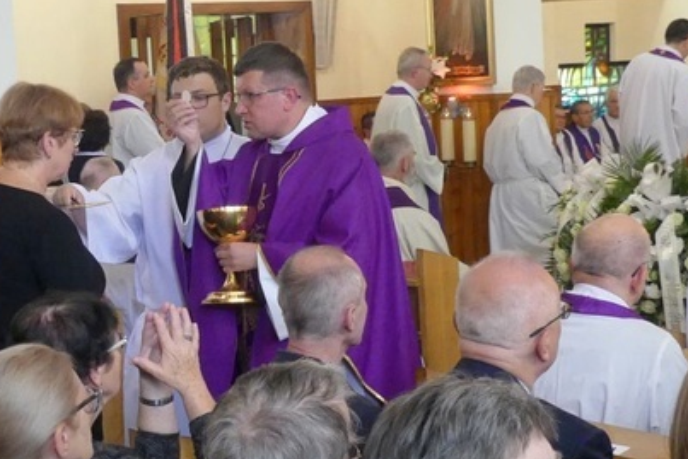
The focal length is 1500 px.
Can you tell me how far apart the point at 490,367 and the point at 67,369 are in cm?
101

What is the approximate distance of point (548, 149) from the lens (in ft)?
36.4

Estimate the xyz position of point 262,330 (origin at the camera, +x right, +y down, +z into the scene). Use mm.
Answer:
(-275, 339, 5024)

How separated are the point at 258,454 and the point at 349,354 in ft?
7.99

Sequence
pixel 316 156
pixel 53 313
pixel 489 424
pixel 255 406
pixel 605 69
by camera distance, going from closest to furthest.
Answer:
pixel 489 424 < pixel 255 406 < pixel 53 313 < pixel 316 156 < pixel 605 69

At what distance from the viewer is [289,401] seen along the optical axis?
2.57 metres

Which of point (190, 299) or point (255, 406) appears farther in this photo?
point (190, 299)

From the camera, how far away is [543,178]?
11235 millimetres

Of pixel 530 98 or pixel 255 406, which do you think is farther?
pixel 530 98

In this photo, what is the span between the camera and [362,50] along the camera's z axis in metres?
15.1

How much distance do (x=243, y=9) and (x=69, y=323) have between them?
11077 mm

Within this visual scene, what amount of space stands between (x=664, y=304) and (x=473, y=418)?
13.1 ft

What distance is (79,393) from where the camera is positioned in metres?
2.87

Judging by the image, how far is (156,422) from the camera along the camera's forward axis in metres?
3.44

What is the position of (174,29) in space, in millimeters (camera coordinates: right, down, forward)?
(-1051, -1244, 9289)

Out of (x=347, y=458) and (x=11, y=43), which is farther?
(x=11, y=43)

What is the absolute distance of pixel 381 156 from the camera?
7974 millimetres

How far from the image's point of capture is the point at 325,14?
48.4 feet

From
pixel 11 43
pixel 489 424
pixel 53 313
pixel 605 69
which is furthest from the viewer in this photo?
pixel 605 69

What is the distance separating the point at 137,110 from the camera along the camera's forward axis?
10397 mm

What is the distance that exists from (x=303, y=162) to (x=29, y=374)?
231 cm

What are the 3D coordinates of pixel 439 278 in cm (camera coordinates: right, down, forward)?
(34, 18, 536)

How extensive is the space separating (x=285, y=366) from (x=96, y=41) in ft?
35.6
